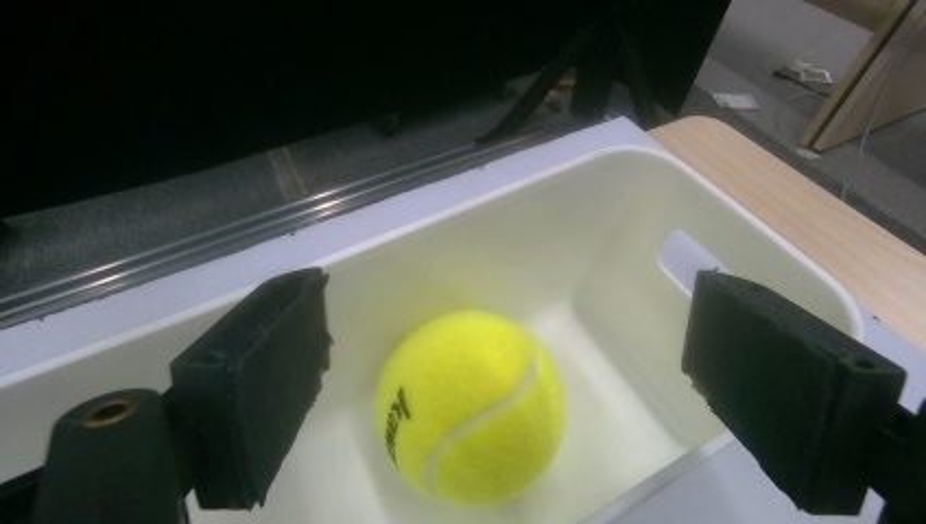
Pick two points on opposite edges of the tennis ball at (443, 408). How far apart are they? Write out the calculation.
Real size ~ 6.4 cm
Opposite edges: (378, 408), (564, 408)
Size in pixels = 564 - 378 = 186 px
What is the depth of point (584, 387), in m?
0.217
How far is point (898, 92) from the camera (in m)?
1.341
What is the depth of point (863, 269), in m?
0.293
